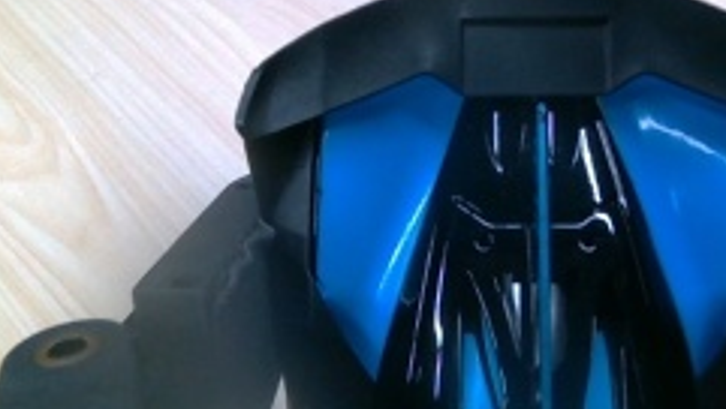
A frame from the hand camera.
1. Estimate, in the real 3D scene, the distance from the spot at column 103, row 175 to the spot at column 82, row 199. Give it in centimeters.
Approx. 1.5 cm
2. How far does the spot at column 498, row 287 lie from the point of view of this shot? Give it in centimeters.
Approx. 7.5 cm
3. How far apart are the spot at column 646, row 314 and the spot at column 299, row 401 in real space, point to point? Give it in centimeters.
Approx. 4.2 cm
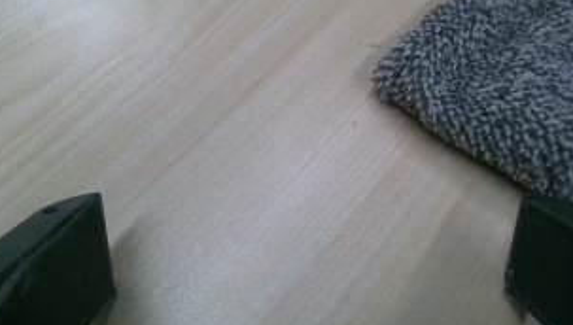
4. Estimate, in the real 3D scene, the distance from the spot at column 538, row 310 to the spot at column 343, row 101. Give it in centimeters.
Approx. 7.3 cm
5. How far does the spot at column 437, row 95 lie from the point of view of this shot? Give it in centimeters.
Approx. 10.9 cm
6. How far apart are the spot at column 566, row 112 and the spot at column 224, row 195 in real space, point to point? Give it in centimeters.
Approx. 8.6 cm
